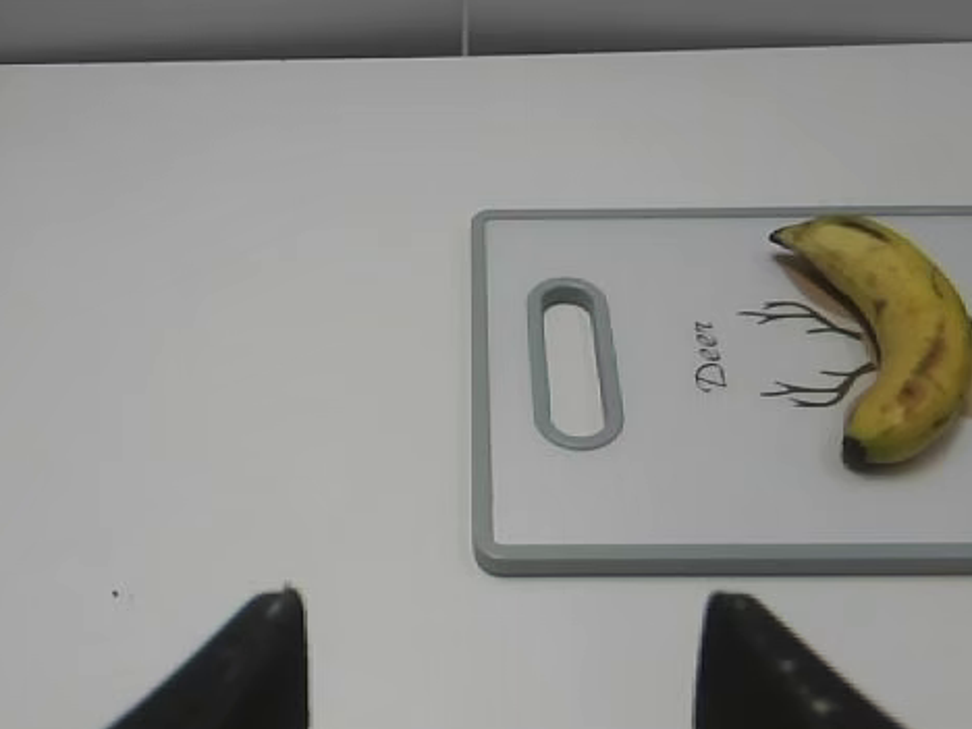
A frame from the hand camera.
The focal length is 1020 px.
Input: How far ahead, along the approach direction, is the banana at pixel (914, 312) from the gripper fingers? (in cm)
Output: ~33.0 cm
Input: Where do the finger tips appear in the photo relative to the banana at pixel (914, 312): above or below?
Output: below
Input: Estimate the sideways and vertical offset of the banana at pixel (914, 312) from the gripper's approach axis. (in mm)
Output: 184 mm right, 49 mm down
